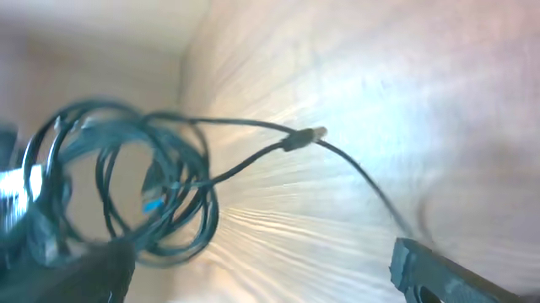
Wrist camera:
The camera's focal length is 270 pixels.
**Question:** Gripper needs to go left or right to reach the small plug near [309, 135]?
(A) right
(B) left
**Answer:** (A) right

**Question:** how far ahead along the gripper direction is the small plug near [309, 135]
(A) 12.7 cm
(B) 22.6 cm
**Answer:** (B) 22.6 cm

